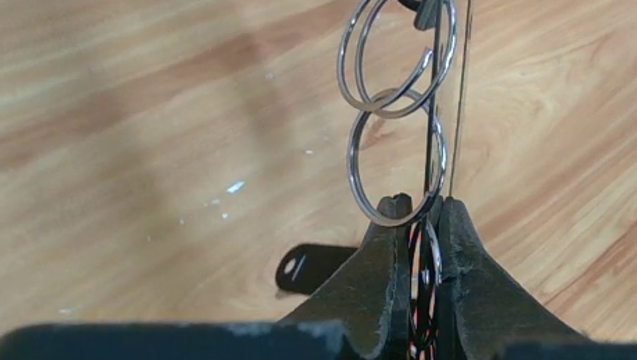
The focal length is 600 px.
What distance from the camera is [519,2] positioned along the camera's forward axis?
0.34 metres

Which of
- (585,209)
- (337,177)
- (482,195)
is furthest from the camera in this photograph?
(585,209)

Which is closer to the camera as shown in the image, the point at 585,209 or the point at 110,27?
the point at 110,27

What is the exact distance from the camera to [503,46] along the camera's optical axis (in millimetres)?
336

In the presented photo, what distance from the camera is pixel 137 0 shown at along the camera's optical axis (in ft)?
0.89

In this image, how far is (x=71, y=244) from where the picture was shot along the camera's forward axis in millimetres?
258

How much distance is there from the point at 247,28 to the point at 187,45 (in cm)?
2.8

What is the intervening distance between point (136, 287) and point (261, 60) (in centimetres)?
11.2

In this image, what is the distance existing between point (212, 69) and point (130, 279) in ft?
0.31

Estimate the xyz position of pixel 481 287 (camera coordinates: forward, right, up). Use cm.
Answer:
(8.8, 2.4, -1.6)

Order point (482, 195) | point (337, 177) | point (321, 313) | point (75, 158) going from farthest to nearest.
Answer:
point (482, 195) > point (337, 177) > point (75, 158) > point (321, 313)

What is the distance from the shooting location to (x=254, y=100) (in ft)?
0.94

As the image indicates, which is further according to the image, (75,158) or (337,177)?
(337,177)

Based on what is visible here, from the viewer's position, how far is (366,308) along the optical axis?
0.271 ft

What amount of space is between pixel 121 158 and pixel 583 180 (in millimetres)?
258

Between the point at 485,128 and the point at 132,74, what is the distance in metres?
0.18

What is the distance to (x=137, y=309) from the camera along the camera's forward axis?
0.26m

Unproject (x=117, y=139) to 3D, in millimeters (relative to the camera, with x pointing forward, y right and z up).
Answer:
(265, -81, 17)

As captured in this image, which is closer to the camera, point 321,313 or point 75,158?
point 321,313

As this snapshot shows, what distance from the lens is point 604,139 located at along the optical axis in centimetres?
35.9

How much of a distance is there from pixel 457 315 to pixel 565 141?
303mm

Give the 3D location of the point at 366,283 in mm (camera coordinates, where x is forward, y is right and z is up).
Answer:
(93, 8, -16)

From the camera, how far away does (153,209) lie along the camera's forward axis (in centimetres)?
26.8
